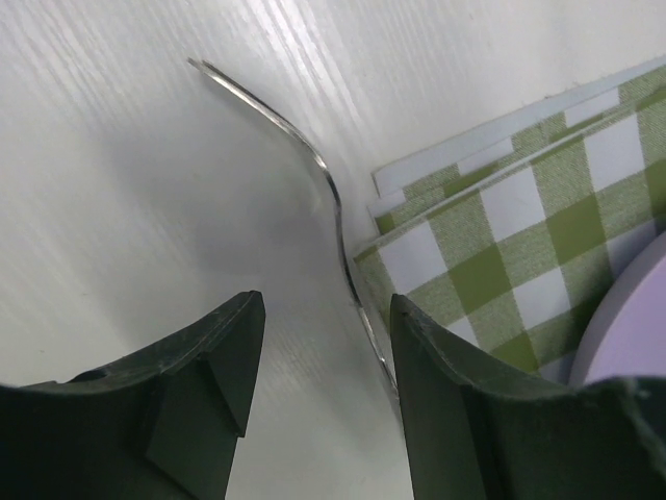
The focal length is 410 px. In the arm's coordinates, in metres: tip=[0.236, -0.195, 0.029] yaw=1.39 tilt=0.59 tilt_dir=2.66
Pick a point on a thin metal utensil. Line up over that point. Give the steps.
Thin metal utensil: pixel (338, 220)
Spot straight below the gripper: (317, 278)
Offset right in the image ≈ 0.009 m
Offset up in the image ≈ 0.024 m
Image right, in the arm's axes = (cos(yaw), sin(yaw)) = (cos(1.39), sin(1.39)) = (0.180, 0.984)
Image up, in the arm's axes = (-sin(yaw), cos(yaw)) = (-0.984, 0.180)
Move = offset right × image right + offset up × image up = 0.009 × (0.180, 0.984) + 0.024 × (-0.984, 0.180) = (-0.022, 0.013) m
Target = tip + move = (0.236, -0.195) + (-0.022, 0.013) = (0.214, -0.182) m
Distance to move = √((-0.022)² + 0.013²) = 0.026 m
Lined up before moving (within 0.02 m)? 0.026 ≥ 0.02, so no
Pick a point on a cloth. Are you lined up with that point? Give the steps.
Cloth: pixel (500, 240)
Spot straight below the gripper: (317, 278)
Offset right in the image ≈ 0.078 m
Offset up in the image ≈ 0.013 m
Image right, in the arm's axes = (cos(yaw), sin(yaw)) = (cos(1.39), sin(1.39)) = (0.180, 0.984)
Image up, in the arm's axes = (-sin(yaw), cos(yaw)) = (-0.984, 0.180)
Move = offset right × image right + offset up × image up = 0.078 × (0.180, 0.984) + 0.013 × (-0.984, 0.180) = (0.001, 0.079) m
Target = tip + move = (0.236, -0.195) + (0.001, 0.079) = (0.237, -0.116) m
Distance to move = √(0.001² + 0.079²) = 0.079 m
Lined up (within 0.02 m)? 0.079 ≥ 0.02, so no
